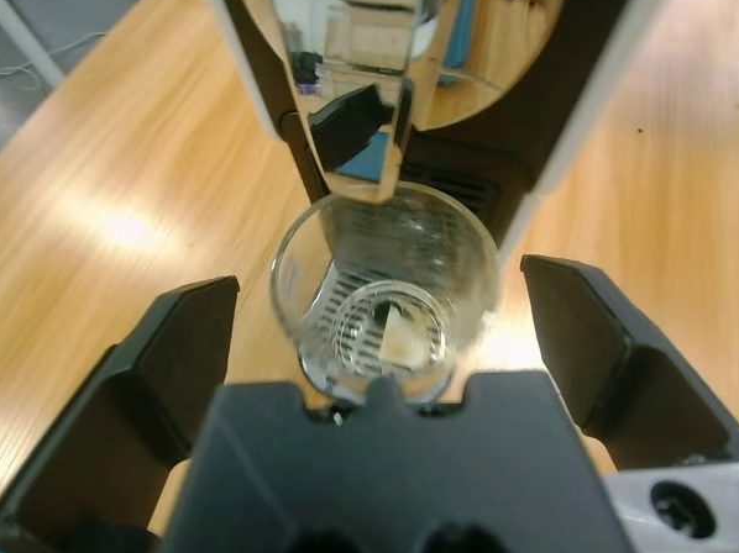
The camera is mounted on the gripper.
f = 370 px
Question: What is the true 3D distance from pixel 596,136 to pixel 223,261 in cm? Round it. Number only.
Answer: 28

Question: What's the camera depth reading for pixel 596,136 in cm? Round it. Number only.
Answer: 28

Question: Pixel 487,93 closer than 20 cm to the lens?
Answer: yes

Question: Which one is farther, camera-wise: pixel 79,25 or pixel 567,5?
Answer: pixel 79,25

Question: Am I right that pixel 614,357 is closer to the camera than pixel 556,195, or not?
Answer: yes

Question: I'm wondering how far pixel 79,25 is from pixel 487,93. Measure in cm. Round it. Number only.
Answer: 258

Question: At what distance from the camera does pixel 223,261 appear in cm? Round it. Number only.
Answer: 25

